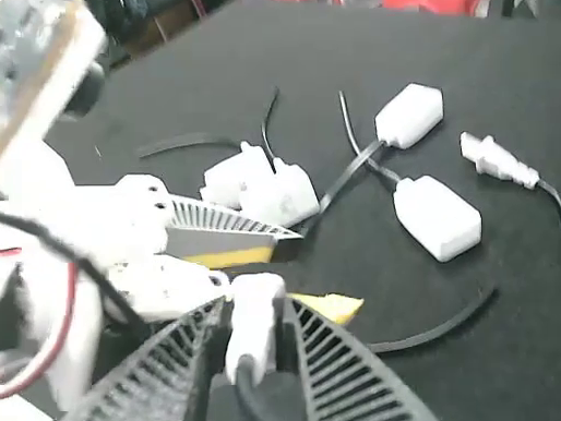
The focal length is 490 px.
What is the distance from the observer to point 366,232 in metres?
0.32

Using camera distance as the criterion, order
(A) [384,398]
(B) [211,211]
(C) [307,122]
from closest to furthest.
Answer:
(A) [384,398], (B) [211,211], (C) [307,122]

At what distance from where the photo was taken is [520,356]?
233 millimetres

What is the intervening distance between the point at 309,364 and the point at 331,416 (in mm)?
16

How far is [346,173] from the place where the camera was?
0.36m

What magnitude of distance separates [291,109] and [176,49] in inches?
9.63

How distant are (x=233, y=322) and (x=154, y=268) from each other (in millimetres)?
51

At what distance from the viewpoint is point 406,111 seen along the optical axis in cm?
36.6

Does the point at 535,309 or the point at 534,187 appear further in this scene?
the point at 534,187

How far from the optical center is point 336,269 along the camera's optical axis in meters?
0.31

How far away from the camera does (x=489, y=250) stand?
0.28 metres

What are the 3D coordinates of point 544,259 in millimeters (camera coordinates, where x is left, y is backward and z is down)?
(-141, -267, 26)

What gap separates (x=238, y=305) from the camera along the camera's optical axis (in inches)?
4.91

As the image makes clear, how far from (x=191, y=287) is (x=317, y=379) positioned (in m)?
0.07

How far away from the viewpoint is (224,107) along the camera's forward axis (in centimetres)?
48.9

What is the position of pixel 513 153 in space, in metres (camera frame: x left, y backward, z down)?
(-0.154, -0.330, -0.038)

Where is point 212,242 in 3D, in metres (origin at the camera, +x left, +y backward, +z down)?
(0.029, -0.213, 0.014)

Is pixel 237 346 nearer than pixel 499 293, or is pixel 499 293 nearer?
pixel 237 346

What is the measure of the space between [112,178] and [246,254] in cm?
27.9

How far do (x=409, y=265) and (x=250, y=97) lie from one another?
265 mm

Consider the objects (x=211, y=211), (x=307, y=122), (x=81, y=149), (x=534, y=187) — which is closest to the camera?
(x=211, y=211)

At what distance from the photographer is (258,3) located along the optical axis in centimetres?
64.4

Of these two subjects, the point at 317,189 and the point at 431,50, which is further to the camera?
the point at 431,50
